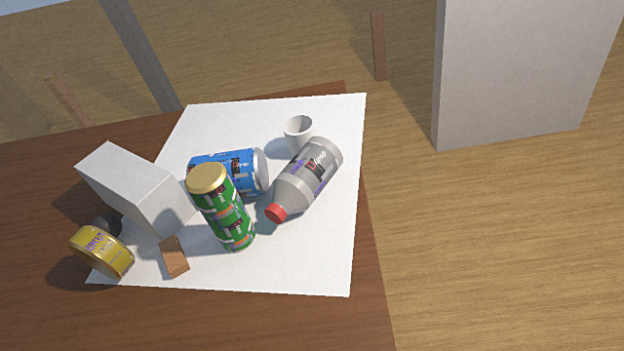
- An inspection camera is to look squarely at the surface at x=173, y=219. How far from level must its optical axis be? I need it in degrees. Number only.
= 0
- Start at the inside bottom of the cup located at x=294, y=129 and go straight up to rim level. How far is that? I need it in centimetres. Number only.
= 5
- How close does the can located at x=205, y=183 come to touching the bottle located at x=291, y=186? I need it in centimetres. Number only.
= 2
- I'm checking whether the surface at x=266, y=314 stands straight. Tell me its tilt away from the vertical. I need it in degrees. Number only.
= 90
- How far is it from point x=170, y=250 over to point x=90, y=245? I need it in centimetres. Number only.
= 10
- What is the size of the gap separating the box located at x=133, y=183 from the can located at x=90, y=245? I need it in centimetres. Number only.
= 4
